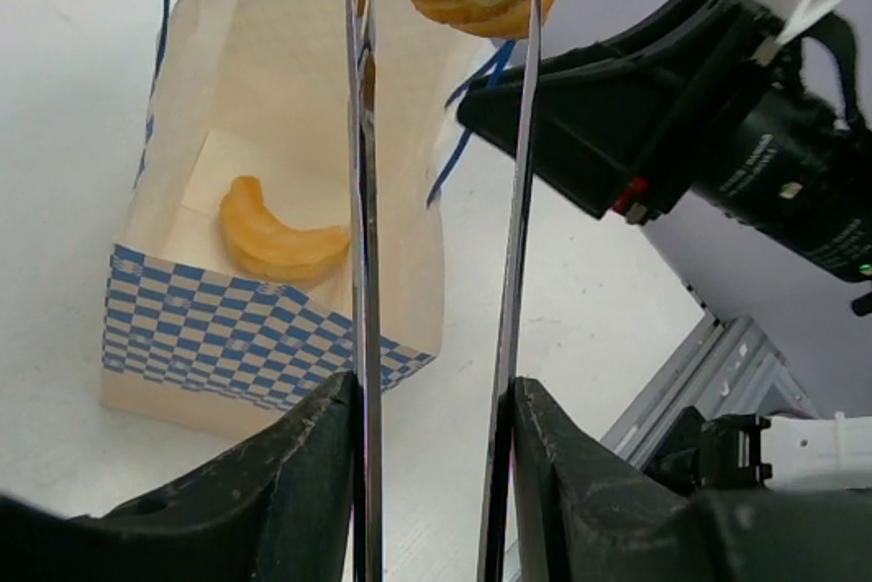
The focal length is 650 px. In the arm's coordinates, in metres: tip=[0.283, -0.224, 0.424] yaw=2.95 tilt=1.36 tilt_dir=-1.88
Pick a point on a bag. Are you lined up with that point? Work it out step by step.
Bag: pixel (215, 350)
Where the gripper would land if lowered vertically: (200, 549)
Error right in the image: about -0.031 m (measured parallel to the ground, though from here the point appears right of the landing spot)
Error up in the image: about 0.082 m
Image right, in the arm's axes = (cos(yaw), sin(yaw)) = (cos(2.95), sin(2.95)) = (-0.982, 0.190)
Image up, in the arm's axes = (-sin(yaw), cos(yaw)) = (-0.190, -0.982)
Move = error right * image right + error up * image up = -0.031 * (-0.982, 0.190) + 0.082 * (-0.190, -0.982) = (0.015, -0.086) m
Target = tip + move = (0.283, -0.224) + (0.015, -0.086) = (0.298, -0.310) m
Length of the move = sqrt(0.015^2 + (-0.086)^2) = 0.087 m
Lined up (within 0.02 m)? 0.087 >= 0.02, so no
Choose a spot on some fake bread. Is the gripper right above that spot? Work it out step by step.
Fake bread: pixel (272, 251)
Where the gripper would land if lowered vertically: (200, 549)
Error right in the image: about 0.012 m
Error up in the image: about 0.236 m
Image right, in the arm's axes = (cos(yaw), sin(yaw)) = (cos(2.95), sin(2.95)) = (-0.982, 0.190)
Image up, in the arm's axes = (-sin(yaw), cos(yaw)) = (-0.190, -0.982)
Move = error right * image right + error up * image up = 0.012 * (-0.982, 0.190) + 0.236 * (-0.190, -0.982) = (-0.057, -0.229) m
Target = tip + move = (0.283, -0.224) + (-0.057, -0.229) = (0.226, -0.453) m
Length of the move = sqrt((-0.057)^2 + (-0.229)^2) = 0.236 m
Lined up (within 0.02 m)? 0.236 >= 0.02, so no
